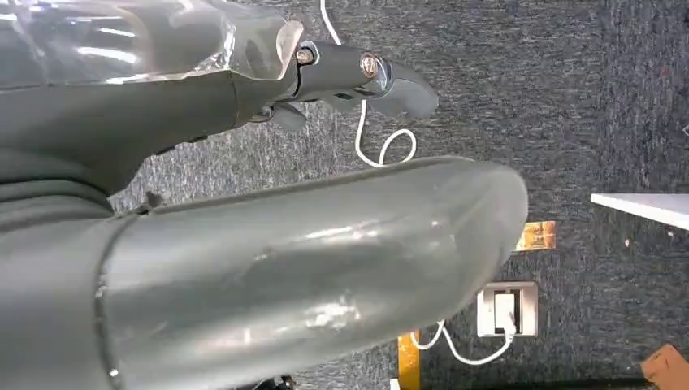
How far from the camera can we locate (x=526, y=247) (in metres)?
0.681

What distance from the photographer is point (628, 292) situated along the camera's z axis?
2.221 ft

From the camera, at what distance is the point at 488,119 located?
67.2 cm

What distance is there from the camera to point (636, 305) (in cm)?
67.9

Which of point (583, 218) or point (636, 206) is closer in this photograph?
point (636, 206)

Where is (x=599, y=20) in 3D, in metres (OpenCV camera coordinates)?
(0.466, -0.330, 0.644)

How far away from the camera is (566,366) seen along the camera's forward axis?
2.284 ft

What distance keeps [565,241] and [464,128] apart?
0.974 feet

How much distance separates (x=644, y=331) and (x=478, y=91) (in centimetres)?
58.1

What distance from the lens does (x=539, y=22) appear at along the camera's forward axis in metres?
0.653

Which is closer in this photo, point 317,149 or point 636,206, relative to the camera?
point 636,206

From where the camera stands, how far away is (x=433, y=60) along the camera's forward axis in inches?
26.47

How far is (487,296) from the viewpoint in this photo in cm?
68.7

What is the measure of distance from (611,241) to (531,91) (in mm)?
332

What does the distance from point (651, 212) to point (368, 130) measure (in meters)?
0.459

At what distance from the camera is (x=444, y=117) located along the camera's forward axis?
2.223ft

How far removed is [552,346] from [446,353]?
0.700 feet

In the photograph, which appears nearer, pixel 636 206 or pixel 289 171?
pixel 636 206

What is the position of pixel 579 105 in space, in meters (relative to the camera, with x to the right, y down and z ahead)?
(0.437, -0.175, 0.657)

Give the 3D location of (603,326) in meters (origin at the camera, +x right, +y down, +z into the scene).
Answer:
(0.504, 0.258, 0.686)

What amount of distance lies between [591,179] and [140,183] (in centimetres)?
90.9
